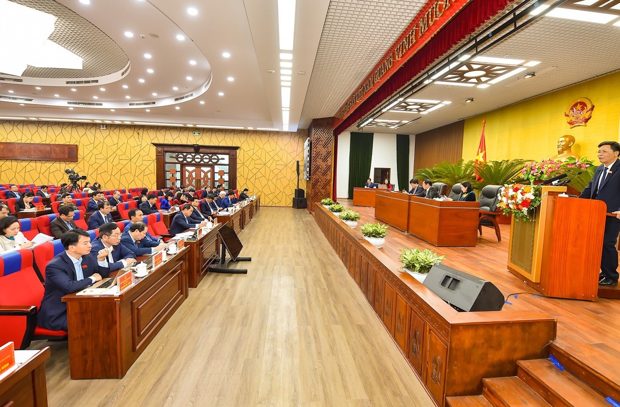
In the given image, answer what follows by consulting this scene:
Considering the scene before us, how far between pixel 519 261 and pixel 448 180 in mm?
6850

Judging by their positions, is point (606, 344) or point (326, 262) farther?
point (326, 262)

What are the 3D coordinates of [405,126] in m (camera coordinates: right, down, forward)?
(4.10, -3.31, 12.35)

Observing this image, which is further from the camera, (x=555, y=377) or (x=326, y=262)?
(x=326, y=262)

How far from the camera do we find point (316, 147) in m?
11.1

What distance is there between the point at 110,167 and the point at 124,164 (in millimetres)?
644

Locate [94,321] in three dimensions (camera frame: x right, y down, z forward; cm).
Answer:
(-154, 85, 224)

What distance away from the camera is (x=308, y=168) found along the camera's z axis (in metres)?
11.5

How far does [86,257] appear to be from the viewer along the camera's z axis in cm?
273

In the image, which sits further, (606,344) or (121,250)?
(121,250)

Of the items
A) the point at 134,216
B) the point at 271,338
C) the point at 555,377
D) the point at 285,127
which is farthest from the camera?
the point at 285,127

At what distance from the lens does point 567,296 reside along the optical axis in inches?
105

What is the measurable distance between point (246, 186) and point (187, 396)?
41.6ft

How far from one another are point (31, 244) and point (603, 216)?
20.3 feet

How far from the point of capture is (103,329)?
7.38 ft

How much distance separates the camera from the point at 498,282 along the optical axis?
3.16 meters

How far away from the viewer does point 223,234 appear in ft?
15.7

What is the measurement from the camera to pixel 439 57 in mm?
4371

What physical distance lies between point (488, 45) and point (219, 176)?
12.7 metres

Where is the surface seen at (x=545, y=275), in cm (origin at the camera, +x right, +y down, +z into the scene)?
(226, 69, 274)

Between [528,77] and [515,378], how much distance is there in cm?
668

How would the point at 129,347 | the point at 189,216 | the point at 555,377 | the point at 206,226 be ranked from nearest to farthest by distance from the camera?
the point at 555,377
the point at 129,347
the point at 206,226
the point at 189,216

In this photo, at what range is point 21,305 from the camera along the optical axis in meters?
2.41
